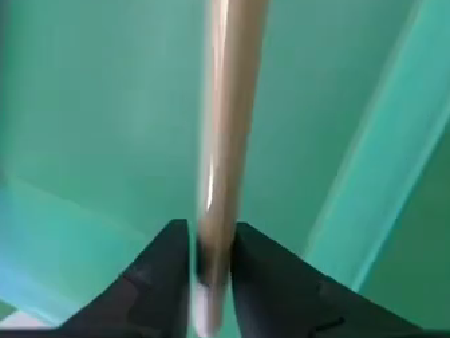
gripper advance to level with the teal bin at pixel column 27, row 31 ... 0.109 m
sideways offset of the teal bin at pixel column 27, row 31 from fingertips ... Left: 0.075 m
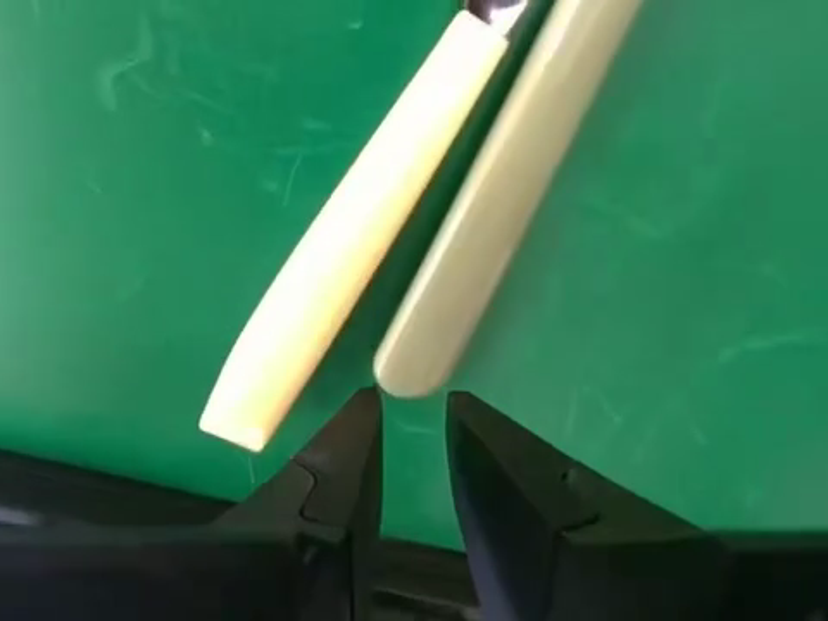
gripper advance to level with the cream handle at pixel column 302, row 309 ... 0.022 m
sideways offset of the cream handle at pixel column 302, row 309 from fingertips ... Left: 0.024 m
